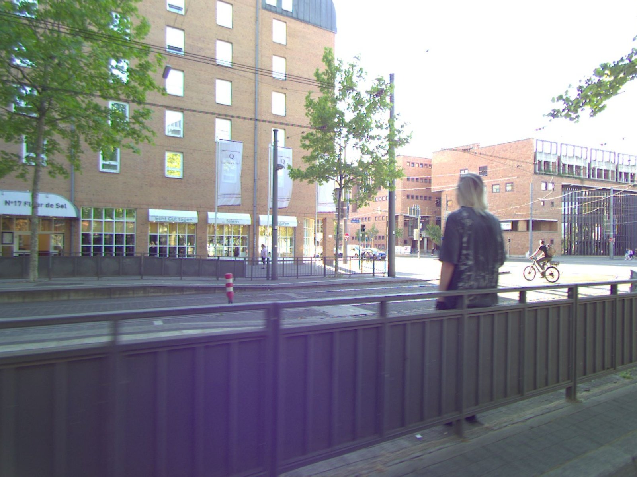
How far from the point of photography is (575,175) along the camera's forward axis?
237 ft

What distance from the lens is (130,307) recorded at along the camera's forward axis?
31.0 ft

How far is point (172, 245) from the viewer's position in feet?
110

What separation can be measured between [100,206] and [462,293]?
1078 inches

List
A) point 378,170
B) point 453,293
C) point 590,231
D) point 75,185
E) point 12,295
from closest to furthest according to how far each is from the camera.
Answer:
point 453,293 < point 12,295 < point 378,170 < point 75,185 < point 590,231

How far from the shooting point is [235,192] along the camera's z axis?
24.3m

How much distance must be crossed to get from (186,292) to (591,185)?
3437 inches

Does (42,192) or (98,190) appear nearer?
(42,192)

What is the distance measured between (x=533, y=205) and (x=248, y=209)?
189 feet

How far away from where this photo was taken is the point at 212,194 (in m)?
28.7

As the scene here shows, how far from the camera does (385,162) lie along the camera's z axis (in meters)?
18.5

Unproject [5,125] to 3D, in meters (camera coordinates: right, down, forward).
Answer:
(-10.38, -3.62, 13.38)

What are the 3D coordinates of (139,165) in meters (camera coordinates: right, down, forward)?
(-11.86, -4.64, 26.49)

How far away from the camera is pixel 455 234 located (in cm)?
276

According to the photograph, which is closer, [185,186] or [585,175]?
[185,186]

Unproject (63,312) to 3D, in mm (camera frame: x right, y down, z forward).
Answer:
(-5623, 1569, 8824)

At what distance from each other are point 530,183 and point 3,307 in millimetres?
74202

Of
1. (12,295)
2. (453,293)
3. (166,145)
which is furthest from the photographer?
(166,145)

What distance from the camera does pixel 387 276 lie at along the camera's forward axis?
1656cm

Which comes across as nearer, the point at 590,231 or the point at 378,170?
the point at 378,170

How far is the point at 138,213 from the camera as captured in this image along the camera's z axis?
2641 cm

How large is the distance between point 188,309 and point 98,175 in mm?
20149

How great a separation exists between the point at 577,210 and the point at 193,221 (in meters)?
70.9
